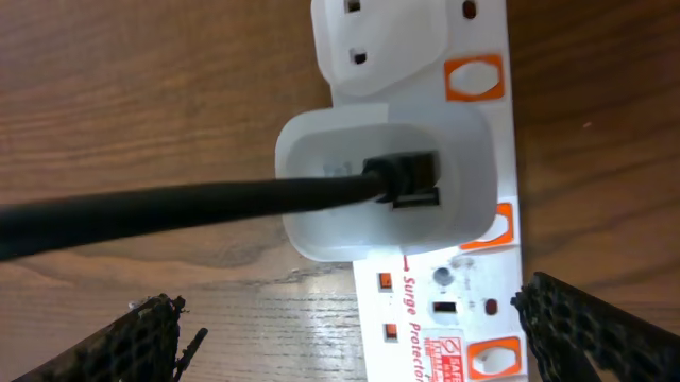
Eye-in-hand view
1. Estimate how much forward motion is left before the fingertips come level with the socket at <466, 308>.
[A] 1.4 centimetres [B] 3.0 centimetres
B
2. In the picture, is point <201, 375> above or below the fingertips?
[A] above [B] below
B
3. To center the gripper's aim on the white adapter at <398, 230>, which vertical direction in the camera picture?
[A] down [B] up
B
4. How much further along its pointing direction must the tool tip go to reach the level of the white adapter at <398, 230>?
1.5 centimetres
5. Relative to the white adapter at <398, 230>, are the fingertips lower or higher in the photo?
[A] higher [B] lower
B
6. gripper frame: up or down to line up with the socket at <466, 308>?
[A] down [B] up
A
